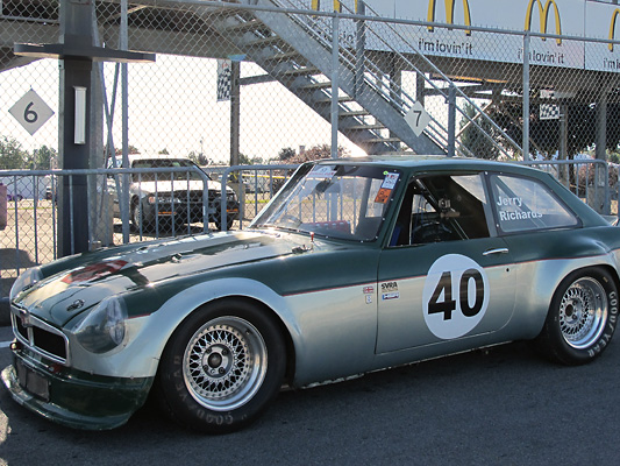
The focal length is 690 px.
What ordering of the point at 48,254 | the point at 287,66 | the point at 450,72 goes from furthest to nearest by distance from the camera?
1. the point at 450,72
2. the point at 287,66
3. the point at 48,254

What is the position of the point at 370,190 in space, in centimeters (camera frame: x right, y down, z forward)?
(38, -27, 435)

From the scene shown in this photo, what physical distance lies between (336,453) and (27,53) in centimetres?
426

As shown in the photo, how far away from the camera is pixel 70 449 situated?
3.25 metres

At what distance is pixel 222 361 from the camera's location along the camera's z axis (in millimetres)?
3468

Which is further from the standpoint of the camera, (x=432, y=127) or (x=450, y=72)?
(x=450, y=72)

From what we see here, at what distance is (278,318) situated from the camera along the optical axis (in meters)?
3.58

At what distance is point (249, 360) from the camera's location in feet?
11.6

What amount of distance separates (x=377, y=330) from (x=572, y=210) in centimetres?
194

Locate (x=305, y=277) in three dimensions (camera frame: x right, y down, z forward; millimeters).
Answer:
(-25, 237, 3652)

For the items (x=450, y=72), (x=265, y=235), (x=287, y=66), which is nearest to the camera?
(x=265, y=235)

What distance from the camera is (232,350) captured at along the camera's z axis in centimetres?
348

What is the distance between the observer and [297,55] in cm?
1131

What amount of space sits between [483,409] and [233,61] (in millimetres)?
6745

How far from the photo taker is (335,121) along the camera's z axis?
306 inches

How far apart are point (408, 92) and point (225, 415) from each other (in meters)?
9.01

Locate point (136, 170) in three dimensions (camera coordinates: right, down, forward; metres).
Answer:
(-1.60, -0.57, 6.38)

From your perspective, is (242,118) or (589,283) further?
(242,118)

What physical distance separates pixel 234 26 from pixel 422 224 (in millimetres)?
8268

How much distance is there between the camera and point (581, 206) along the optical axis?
194 inches

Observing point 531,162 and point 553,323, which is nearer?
point 553,323

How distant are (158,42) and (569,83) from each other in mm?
10499

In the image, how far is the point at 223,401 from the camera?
3.47 metres
